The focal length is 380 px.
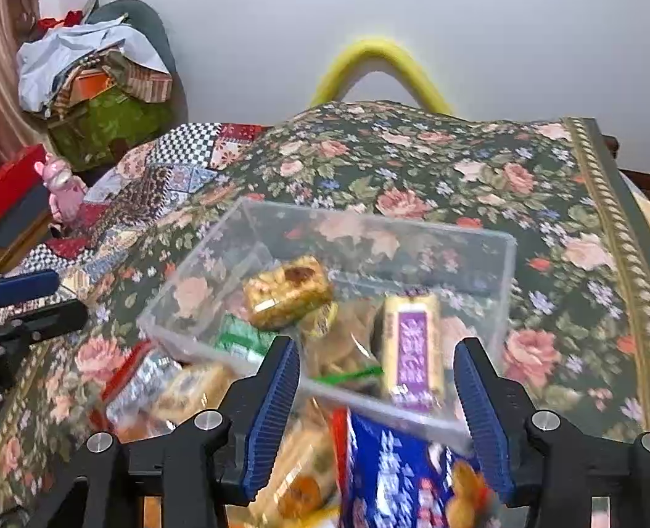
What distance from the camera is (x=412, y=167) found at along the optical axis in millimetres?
481

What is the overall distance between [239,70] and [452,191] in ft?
4.375

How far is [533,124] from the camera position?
0.516m

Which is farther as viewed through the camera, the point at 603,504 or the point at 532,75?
the point at 532,75

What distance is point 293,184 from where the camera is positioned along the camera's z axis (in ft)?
1.539

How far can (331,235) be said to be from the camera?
345 millimetres

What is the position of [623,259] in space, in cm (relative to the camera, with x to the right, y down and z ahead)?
(29.4, -0.2, 29.5)

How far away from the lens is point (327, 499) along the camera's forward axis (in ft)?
0.675

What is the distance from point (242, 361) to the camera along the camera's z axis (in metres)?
0.232

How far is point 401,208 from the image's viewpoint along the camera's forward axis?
0.421 m

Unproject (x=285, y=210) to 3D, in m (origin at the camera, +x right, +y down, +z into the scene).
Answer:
(-0.037, -0.048, 0.344)

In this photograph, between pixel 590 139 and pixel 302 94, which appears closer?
pixel 590 139

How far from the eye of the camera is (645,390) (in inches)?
7.93

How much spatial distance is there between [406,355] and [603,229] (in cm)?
27.2

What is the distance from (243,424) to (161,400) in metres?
0.219

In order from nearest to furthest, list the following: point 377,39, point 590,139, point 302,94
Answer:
point 590,139
point 377,39
point 302,94

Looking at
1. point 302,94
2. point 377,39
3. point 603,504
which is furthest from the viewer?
point 302,94

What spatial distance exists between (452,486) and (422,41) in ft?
4.508

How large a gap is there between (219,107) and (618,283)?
1679 mm

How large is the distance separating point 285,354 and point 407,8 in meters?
1.371

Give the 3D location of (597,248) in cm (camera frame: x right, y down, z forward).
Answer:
(27.5, -1.4, 31.5)

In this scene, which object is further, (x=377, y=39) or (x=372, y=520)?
(x=377, y=39)

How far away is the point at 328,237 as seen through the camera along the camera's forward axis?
0.349m
